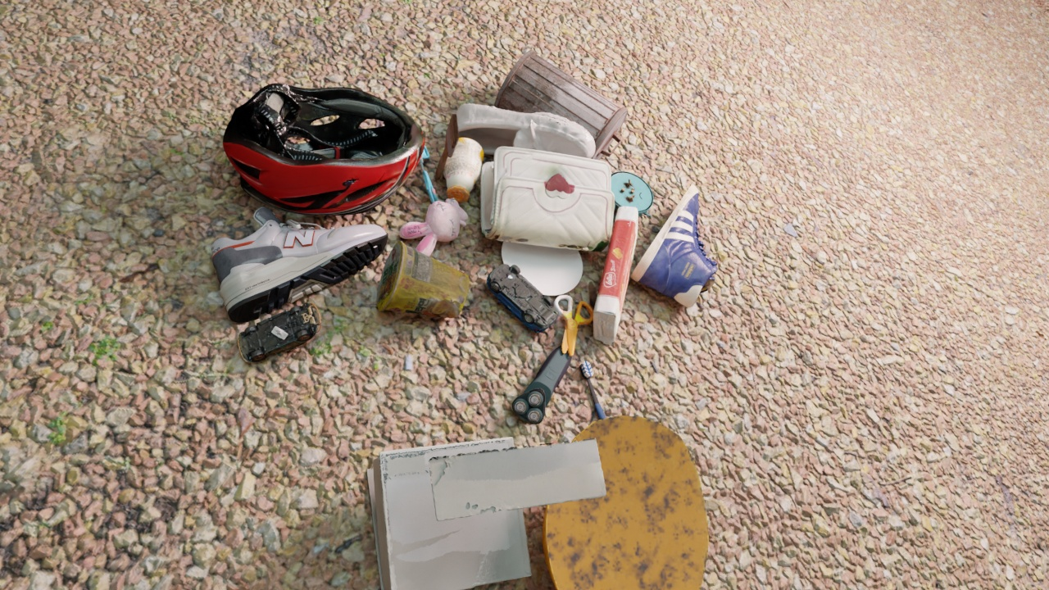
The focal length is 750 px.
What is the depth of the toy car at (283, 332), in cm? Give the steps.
Opposite edges: (239, 349), (320, 315)
Real span across the view ≈ 11.3 cm
Apparent span = √((320 − 239)² + (349 − 315)²) = 88 px
Depth = focal length × real span / apparent span = 750 × 11.3 / 88 = 96.3 cm
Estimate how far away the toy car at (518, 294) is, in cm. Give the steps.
Opposite edges: (494, 268), (548, 327)
Real span across the view ≈ 11.9 cm
Apparent span = √((548 − 494)² + (327 − 268)²) = 80 px
Depth = focal length × real span / apparent span = 750 × 11.9 / 80 = 111.6 cm
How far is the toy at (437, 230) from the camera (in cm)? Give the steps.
Opposite edges: (403, 239), (454, 199)
Real span across the view ≈ 9.8 cm
Apparent span = √((454 − 403)² + (239 − 199)²) = 65 px
Depth = focal length × real span / apparent span = 750 × 9.8 / 65 = 113.1 cm
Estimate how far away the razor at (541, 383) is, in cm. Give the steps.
Opposite edges: (570, 356), (521, 419)
Real span across the view ≈ 11.2 cm
Apparent span = √((570 − 521)² + (419 − 356)²) = 80 px
Depth = focal length × real span / apparent span = 750 × 11.2 / 80 = 105.0 cm
